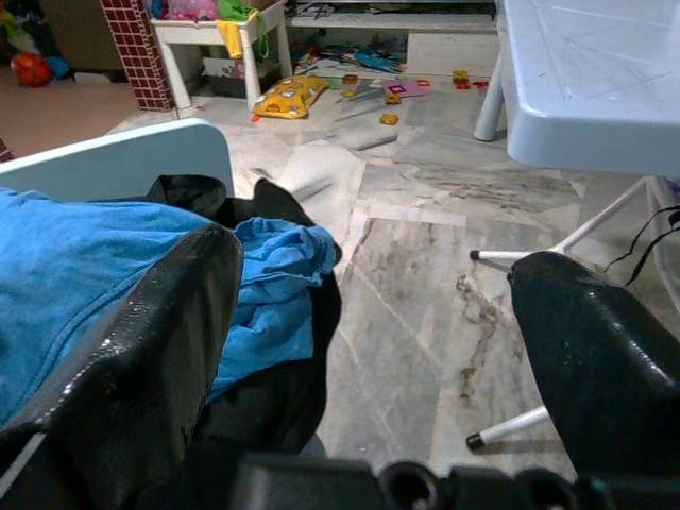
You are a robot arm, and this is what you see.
### How far is the point at (400, 128) to the point at (468, 338)? Use inches.
39.3

### Along the viewing direction, how far away is the point at (102, 285)? Use inches.
11.2

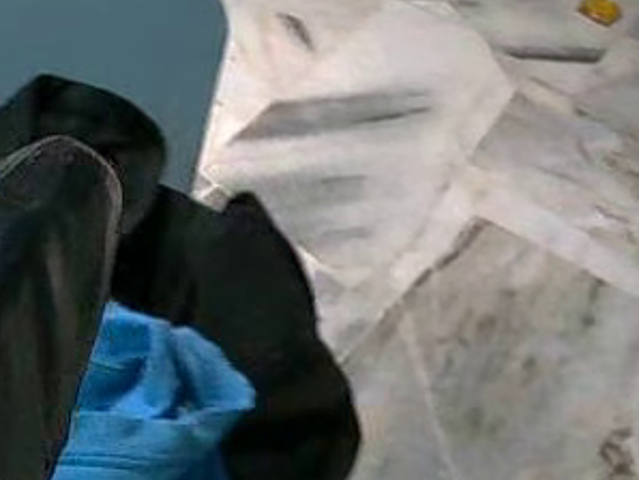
### How far is the point at (176, 39) to the point at (194, 292)? Use inches.
6.7

### Along the viewing direction, how far away is the point at (209, 106)? Use inches.
18.8

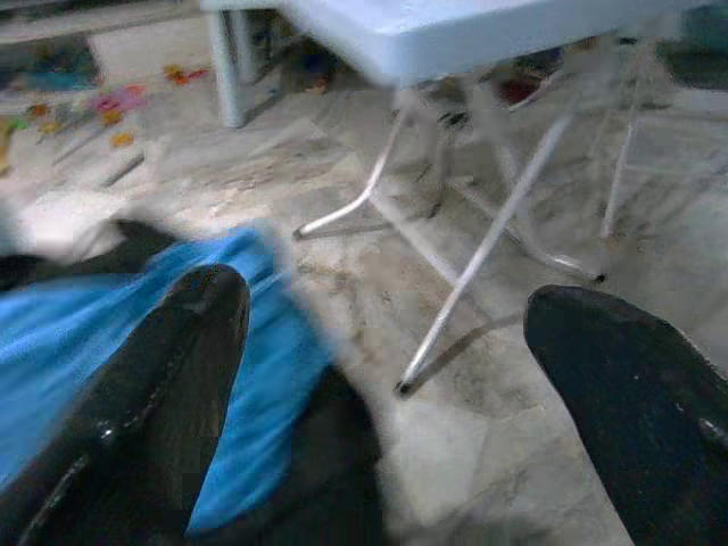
### How far is the point at (620, 371) to the point at (527, 182)? Use inches.
30.9

### Along the viewing direction, how far away is the point at (527, 182)? Use inches.
31.6

